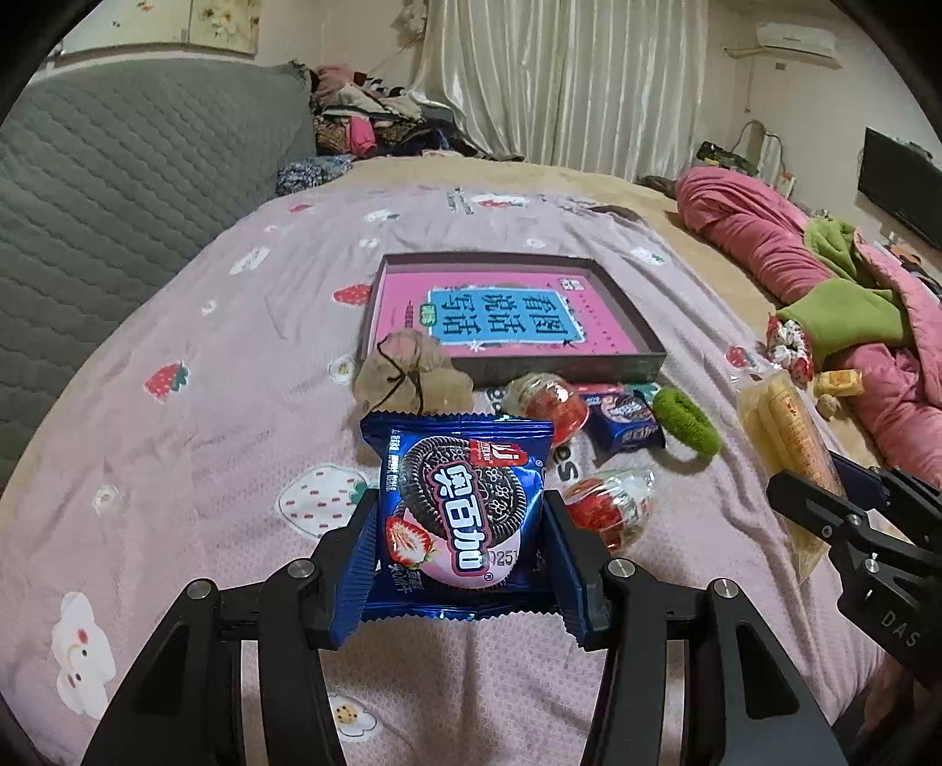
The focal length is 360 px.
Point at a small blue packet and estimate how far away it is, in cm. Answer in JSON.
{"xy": [459, 509], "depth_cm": 10.5}
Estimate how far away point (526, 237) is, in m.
0.575
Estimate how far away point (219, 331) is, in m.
0.360
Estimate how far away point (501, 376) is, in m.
0.330
